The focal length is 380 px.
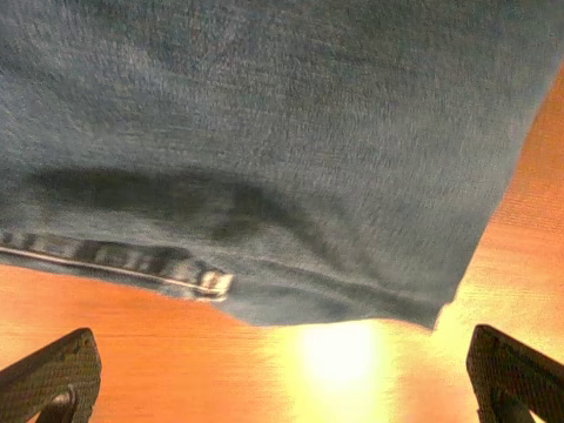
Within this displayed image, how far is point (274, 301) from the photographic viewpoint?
215 mm

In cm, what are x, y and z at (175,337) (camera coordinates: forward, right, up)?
(24.4, -6.8, -8.1)

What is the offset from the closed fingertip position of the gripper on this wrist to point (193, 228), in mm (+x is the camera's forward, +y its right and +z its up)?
(76, -40, 26)

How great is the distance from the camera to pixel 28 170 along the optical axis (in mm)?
157

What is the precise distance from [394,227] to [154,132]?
4.94 inches

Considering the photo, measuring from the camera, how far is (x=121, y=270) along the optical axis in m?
0.179

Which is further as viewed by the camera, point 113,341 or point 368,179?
point 113,341

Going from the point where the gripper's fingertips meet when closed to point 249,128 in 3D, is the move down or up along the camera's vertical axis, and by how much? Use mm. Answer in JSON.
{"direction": "up", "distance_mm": 69}

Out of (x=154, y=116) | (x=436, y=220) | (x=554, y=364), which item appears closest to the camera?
(x=554, y=364)

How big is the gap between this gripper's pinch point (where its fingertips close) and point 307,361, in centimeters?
19.8

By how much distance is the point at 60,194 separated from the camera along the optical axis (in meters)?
0.159

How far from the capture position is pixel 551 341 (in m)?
0.337

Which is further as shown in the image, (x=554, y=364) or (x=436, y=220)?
(x=436, y=220)

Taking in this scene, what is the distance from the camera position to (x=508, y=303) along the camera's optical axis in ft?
1.000

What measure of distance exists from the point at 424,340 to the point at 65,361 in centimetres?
27.8

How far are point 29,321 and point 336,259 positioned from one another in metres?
0.178

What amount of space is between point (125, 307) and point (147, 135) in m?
0.120

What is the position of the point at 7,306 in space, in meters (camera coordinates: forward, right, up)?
(0.212, -0.153, -0.053)

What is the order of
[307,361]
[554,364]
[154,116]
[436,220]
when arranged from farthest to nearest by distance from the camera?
1. [307,361]
2. [436,220]
3. [154,116]
4. [554,364]

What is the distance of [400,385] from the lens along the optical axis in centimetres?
31.2

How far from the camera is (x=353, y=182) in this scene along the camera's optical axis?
0.182 meters

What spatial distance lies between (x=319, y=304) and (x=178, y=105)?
134 millimetres

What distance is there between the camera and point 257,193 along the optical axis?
7.08 inches

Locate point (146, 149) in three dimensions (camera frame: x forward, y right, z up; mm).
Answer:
(162, -57, 26)

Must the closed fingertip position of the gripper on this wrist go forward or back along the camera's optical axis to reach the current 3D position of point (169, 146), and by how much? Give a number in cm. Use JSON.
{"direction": "forward", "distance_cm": 6.7}

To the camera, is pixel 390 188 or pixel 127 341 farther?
pixel 127 341

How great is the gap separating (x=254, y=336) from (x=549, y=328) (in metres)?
0.265
